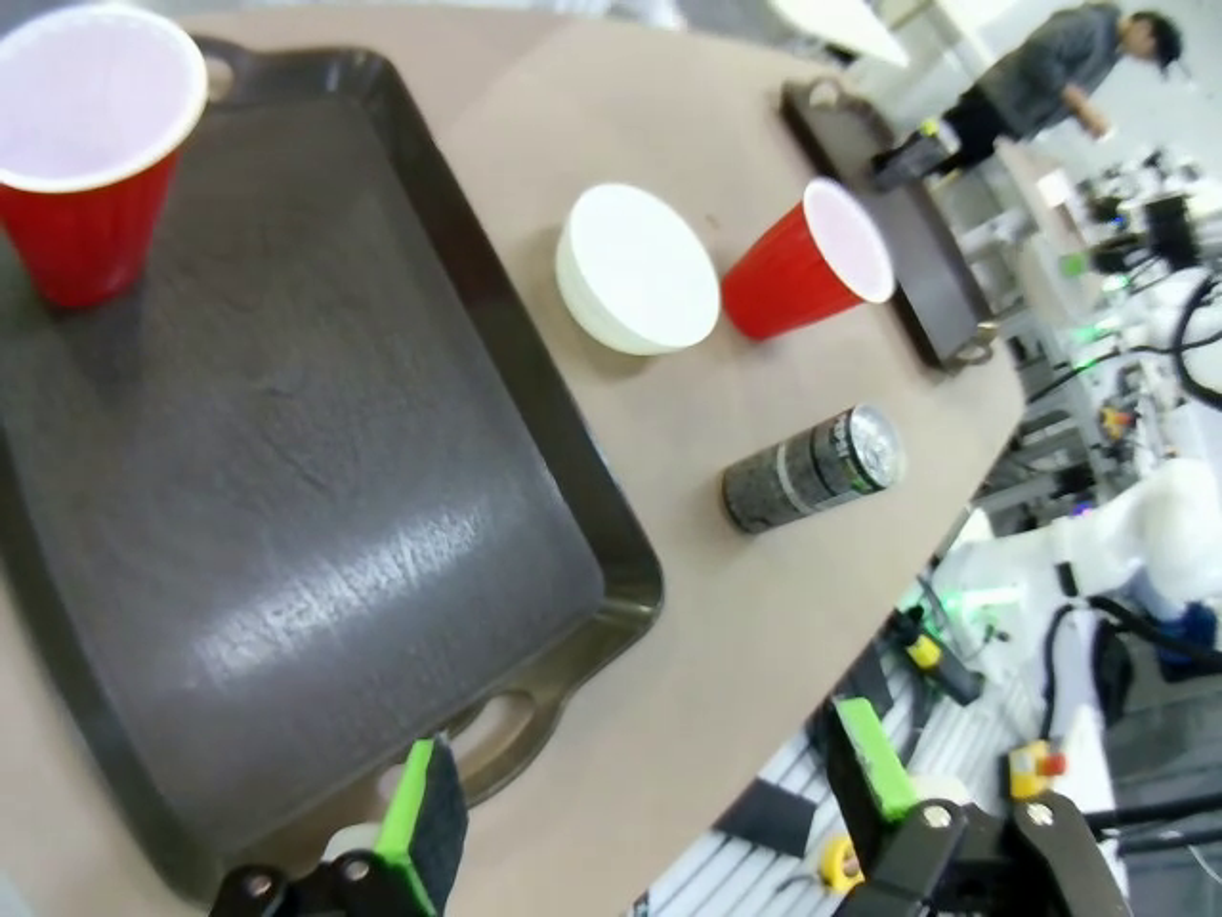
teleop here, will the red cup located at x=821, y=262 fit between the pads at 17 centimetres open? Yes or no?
yes
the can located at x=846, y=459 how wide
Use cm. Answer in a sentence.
The width across the can located at x=846, y=459 works out to 4.7 centimetres.
